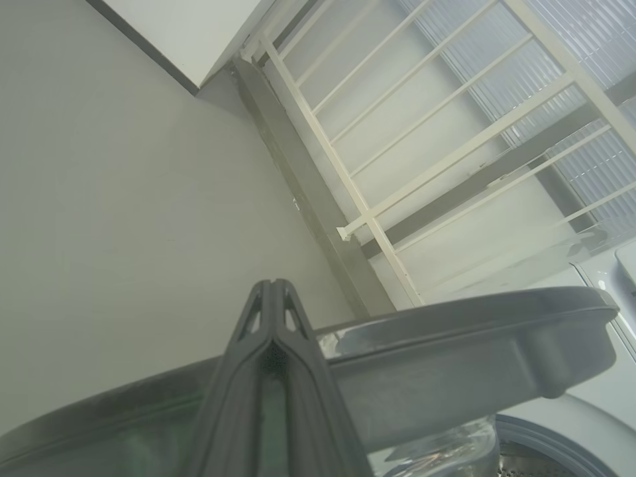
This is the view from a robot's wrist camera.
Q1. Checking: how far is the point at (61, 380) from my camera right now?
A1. about 0.480 metres

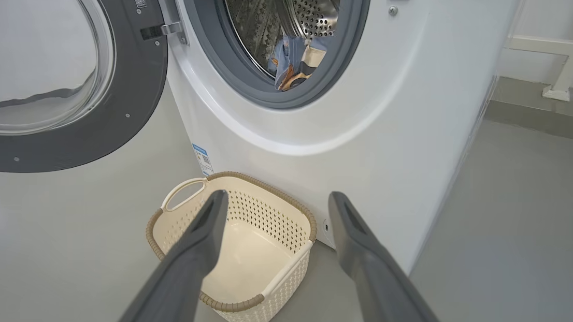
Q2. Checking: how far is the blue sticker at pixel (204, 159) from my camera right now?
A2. about 0.660 metres

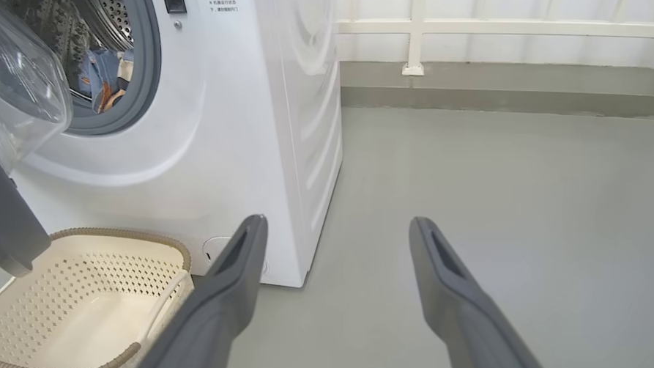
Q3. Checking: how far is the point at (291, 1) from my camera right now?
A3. about 0.417 metres

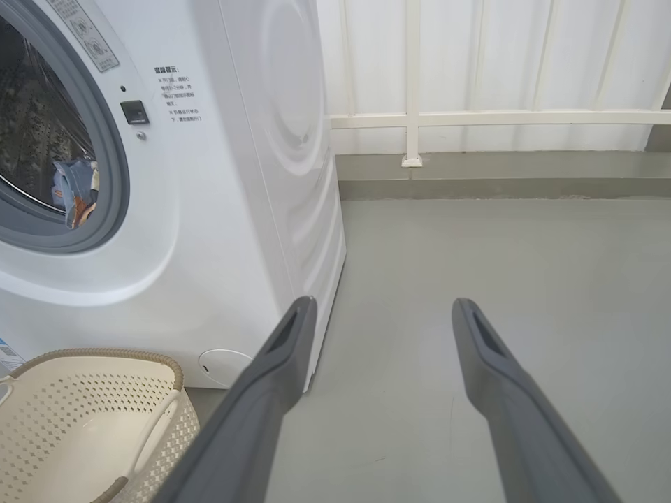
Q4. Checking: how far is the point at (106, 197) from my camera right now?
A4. about 0.403 metres

